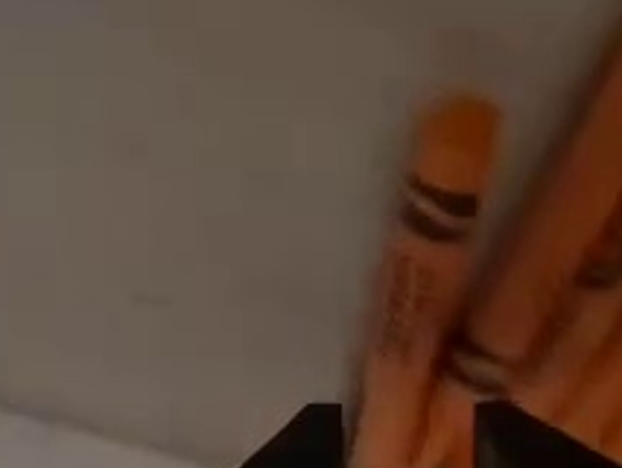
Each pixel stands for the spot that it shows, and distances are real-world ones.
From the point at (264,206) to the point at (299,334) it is 1.9 centimetres.
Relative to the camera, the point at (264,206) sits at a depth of 11.1 centimetres.
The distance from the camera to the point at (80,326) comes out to 11.8 centimetres.
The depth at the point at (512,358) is 11.6 centimetres.
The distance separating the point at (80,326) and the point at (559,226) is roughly 5.9 centimetres.
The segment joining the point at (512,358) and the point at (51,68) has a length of 6.3 centimetres.
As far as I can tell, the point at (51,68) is 10.2 centimetres from the camera.
